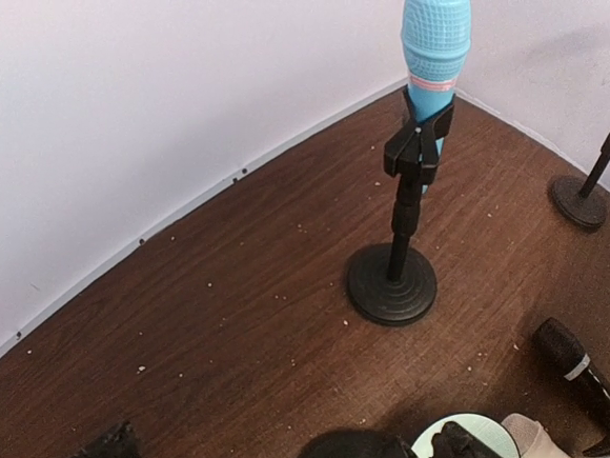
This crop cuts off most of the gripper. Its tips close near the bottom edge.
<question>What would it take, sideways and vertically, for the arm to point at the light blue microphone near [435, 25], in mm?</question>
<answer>83 to the right, 144 up</answer>
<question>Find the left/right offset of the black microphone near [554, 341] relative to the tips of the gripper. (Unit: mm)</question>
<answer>291 to the right</answer>
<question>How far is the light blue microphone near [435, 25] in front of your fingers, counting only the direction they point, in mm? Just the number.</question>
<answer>134</answer>
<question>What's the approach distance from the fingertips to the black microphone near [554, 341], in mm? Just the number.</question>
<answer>178</answer>
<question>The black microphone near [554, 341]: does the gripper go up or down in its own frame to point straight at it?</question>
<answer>down</answer>
